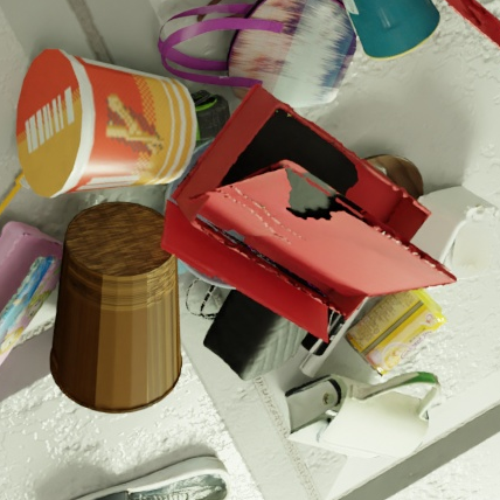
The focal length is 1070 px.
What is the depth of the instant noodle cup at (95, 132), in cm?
93.6
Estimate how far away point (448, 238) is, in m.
1.108
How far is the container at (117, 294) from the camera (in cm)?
101.0
